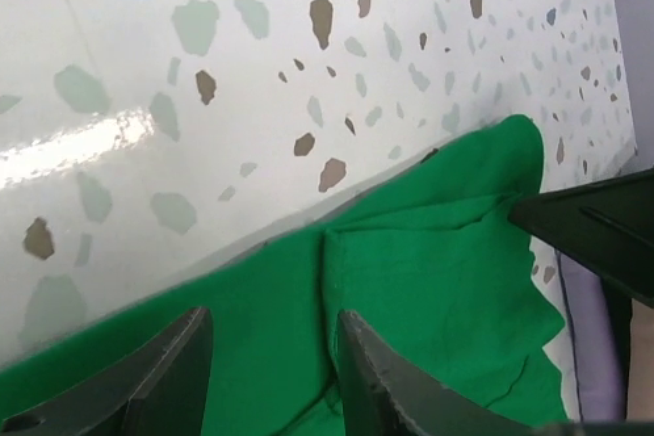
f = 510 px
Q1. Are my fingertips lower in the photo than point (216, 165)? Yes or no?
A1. yes

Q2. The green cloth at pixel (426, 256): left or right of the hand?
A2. right

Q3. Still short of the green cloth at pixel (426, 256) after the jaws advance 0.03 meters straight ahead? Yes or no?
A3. yes

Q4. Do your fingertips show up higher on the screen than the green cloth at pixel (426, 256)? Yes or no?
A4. no

